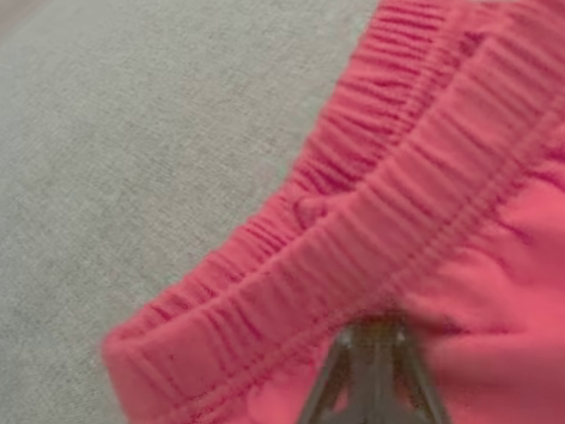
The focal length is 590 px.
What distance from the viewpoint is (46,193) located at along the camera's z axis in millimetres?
256

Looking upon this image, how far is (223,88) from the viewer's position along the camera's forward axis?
23.9 cm

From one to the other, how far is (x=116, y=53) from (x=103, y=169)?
92 millimetres

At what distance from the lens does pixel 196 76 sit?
0.256 m

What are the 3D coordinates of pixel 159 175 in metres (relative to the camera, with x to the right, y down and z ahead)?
(-0.043, -0.012, 0.222)

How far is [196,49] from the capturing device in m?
0.271

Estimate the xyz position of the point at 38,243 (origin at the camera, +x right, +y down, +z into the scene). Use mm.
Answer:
(-91, 13, 236)

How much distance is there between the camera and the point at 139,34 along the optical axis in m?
0.317

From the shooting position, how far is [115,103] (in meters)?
0.275

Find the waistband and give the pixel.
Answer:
(366, 231)

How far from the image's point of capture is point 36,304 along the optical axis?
214 mm

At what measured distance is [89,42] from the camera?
0.343 metres
